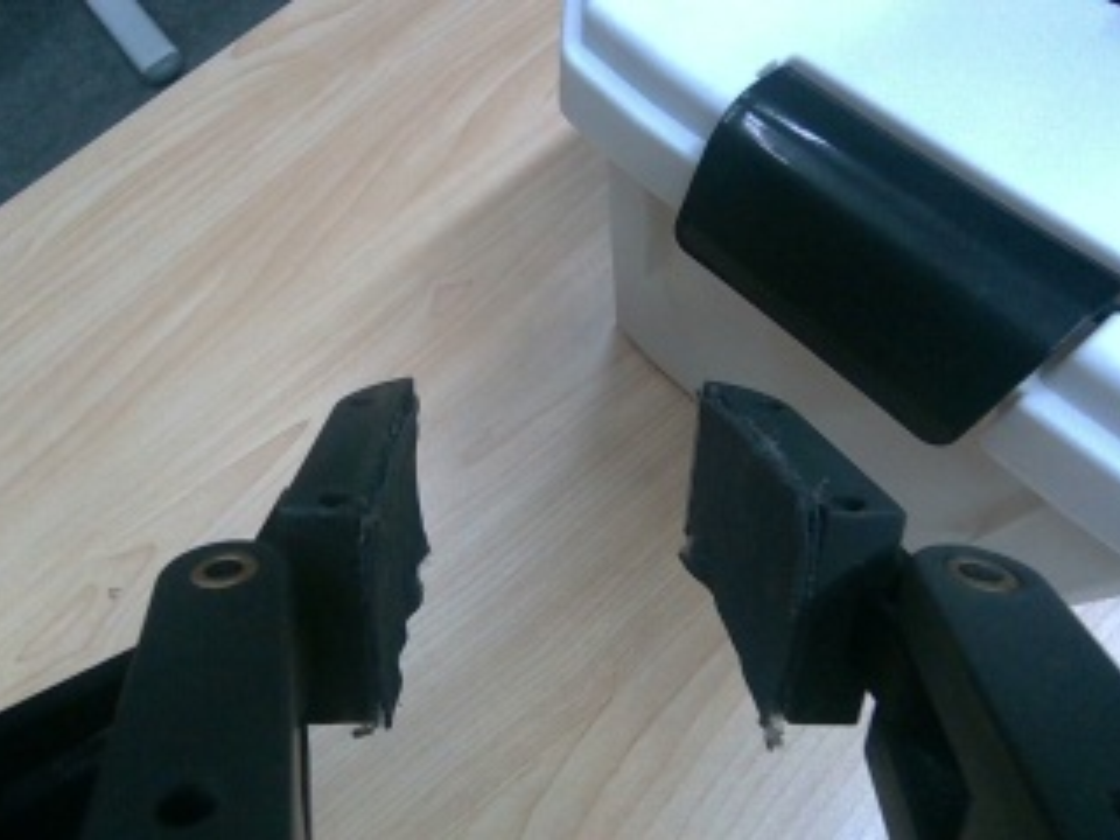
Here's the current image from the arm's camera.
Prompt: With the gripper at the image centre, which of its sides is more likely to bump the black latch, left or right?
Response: right

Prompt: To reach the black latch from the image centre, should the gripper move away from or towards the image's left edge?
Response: away from

